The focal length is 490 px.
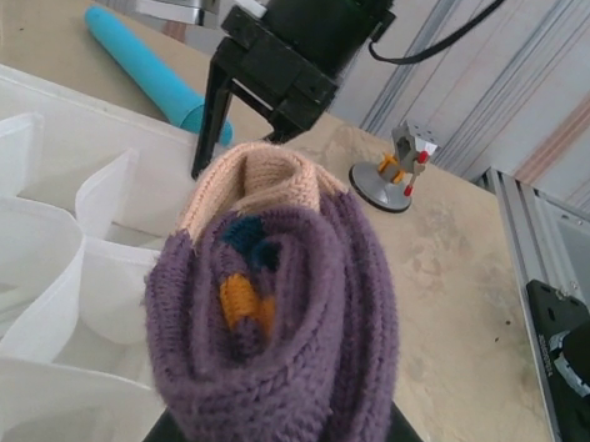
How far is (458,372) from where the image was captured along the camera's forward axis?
1.327 ft

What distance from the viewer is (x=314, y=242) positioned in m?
0.08

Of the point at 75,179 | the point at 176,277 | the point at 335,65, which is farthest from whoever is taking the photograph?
the point at 75,179

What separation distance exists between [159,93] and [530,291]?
0.42 meters

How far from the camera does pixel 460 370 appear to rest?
40.8 centimetres

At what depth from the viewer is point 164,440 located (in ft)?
0.22

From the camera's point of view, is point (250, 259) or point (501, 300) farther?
point (501, 300)

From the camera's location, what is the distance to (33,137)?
0.932 feet

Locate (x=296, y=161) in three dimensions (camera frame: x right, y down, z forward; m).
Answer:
(0.000, -0.012, 0.096)

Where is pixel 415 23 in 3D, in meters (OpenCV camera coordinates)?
(0.144, -0.236, 0.579)

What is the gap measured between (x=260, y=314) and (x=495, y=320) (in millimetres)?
444

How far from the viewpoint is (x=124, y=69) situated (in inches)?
18.89

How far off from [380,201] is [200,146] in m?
0.27

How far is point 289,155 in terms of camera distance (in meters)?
0.10

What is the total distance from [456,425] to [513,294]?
191 mm

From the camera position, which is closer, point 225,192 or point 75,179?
point 225,192

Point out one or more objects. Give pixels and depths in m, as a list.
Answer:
- socks (275, 371): 0.063 m
- turquoise stick (143, 65): 0.464 m

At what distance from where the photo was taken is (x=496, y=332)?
0.46 m
